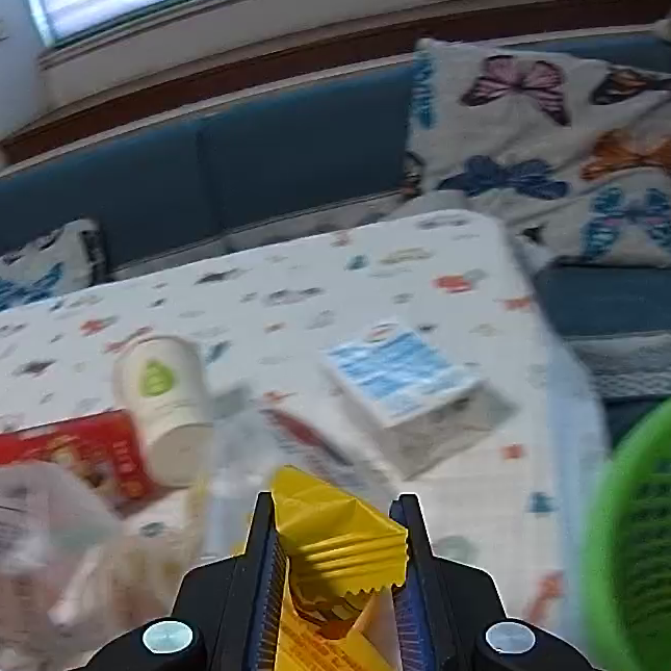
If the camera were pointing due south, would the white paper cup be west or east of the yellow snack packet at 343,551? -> east
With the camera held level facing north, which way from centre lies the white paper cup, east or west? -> west
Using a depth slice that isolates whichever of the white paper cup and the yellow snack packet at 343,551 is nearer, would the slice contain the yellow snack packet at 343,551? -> yes
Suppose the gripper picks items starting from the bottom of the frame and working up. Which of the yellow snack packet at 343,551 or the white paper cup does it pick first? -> the yellow snack packet
